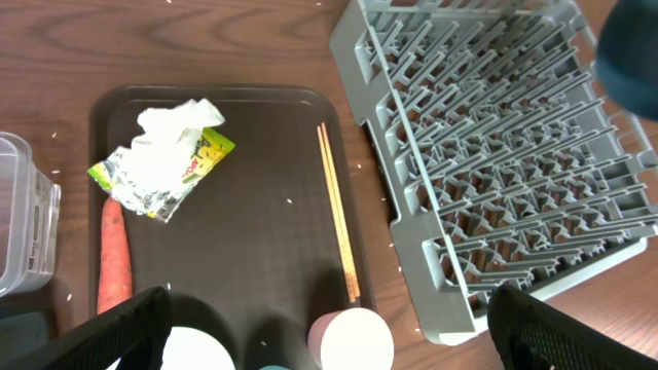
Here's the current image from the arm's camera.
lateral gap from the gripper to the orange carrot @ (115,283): 0.210 m left
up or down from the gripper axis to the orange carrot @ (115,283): down
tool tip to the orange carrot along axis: 0.176 m
